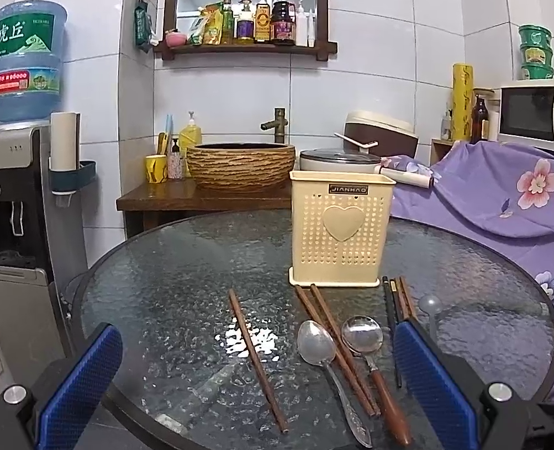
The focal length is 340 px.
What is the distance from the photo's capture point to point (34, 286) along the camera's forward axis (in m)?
0.82

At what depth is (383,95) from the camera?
1.42 m

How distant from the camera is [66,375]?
76mm

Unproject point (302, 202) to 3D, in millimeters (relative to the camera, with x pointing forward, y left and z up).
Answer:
(447, -34, 30)

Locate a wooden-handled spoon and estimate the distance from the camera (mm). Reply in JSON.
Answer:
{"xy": [374, 372], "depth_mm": 293}

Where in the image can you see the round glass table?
(161, 295)

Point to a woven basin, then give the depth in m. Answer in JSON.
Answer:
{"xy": [241, 165], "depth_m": 1.038}

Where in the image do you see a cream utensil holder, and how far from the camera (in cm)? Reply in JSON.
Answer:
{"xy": [341, 236], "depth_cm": 46.0}

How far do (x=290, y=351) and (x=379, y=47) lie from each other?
1461 mm

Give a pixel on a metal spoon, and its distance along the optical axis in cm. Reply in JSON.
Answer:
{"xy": [316, 344], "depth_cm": 32.5}

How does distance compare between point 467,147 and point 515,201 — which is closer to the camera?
point 515,201

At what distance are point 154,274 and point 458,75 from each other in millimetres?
1455

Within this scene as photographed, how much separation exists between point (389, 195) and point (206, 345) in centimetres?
30.1

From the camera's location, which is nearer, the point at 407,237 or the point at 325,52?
the point at 407,237

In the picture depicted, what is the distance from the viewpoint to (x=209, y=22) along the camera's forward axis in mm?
1201

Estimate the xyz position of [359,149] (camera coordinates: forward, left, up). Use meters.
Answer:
(1.149, -0.291, 0.265)

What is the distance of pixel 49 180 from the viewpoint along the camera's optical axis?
32.03 inches

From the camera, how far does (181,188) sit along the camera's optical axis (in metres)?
1.18

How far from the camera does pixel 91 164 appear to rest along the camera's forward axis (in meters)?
0.94

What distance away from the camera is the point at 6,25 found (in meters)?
0.62

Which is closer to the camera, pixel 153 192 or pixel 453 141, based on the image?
pixel 153 192

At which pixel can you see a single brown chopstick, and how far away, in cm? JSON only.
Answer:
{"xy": [258, 361], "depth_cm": 32.0}

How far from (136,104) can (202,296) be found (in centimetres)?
99.1
